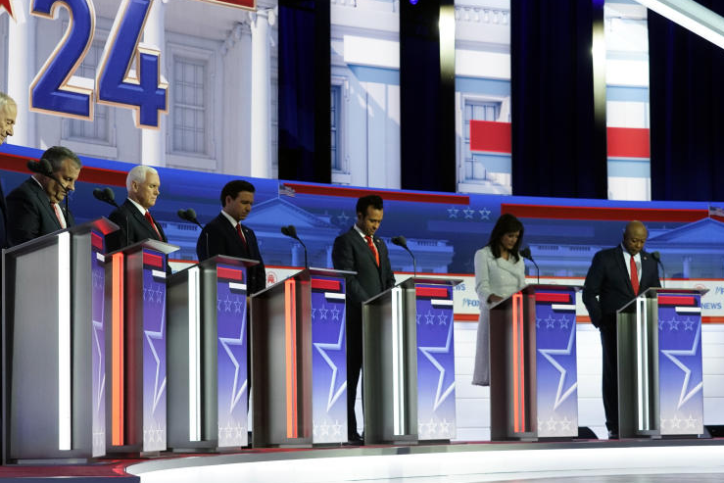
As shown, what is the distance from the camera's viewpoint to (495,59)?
18.8 m

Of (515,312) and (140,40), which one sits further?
(140,40)

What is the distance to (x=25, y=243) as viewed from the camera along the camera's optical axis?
23.3 ft

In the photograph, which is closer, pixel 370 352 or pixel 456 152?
pixel 370 352

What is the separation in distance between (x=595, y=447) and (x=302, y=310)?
2.70 metres

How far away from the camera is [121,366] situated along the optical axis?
27.5 ft

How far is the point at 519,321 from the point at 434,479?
1.38 m

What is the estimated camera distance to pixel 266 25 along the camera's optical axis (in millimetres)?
16201

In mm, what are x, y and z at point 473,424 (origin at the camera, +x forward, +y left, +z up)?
(17241, -759, -1246)

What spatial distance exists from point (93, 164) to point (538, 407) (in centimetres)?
317

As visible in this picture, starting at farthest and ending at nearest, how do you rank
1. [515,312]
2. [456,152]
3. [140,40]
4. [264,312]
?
[456,152]
[140,40]
[515,312]
[264,312]

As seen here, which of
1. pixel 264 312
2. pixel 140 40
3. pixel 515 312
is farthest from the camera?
pixel 140 40

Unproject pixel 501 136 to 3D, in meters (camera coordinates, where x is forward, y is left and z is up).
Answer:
(18.69, -1.02, 0.77)

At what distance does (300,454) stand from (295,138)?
6.65m

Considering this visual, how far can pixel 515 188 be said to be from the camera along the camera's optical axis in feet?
60.9

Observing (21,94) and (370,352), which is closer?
(370,352)

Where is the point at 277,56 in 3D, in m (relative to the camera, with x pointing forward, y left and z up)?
(16.36, 0.54, 1.19)

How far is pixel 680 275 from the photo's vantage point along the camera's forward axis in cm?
1855

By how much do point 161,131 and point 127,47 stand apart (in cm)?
58

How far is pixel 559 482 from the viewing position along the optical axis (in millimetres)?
10501

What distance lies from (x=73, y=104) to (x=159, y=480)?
6034mm

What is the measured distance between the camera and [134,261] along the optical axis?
8.52 m

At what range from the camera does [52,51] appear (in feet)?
45.8
